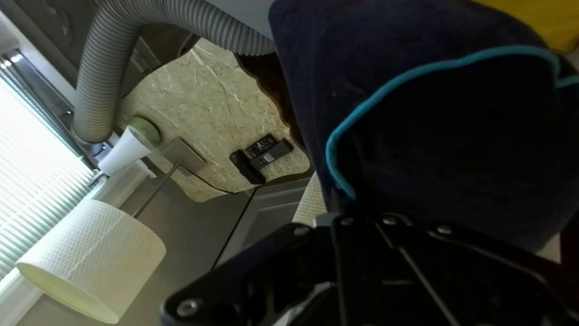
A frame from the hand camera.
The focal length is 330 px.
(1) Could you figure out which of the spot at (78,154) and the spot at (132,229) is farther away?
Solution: spot at (78,154)
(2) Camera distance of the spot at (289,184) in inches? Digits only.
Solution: 74
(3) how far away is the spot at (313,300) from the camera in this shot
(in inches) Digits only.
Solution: 4
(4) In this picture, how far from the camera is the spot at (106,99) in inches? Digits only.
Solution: 46
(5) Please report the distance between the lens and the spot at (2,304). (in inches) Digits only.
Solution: 42
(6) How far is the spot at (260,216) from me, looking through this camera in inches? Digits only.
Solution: 72
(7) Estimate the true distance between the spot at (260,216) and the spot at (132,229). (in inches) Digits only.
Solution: 36
